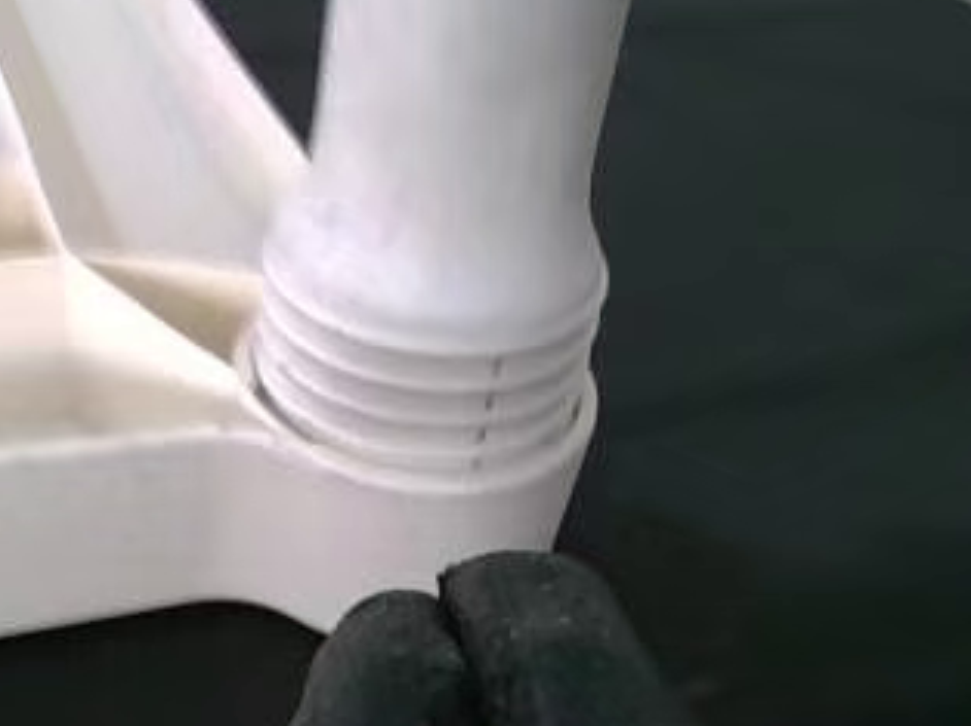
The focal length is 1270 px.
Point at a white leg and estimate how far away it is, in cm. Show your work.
Pixel: (434, 264)
Edges: (323, 79), (599, 121)
Apparent size = sqrt((599 - 323)^2 + (121 - 79)^2) = 279 px
Actual size: about 3.8 cm
Distance = focal length * actual size / apparent size = 1270 * 3.8 / 279 = 17.3 cm
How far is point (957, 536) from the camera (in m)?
0.275
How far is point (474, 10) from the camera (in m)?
0.158
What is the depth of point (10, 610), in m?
0.211
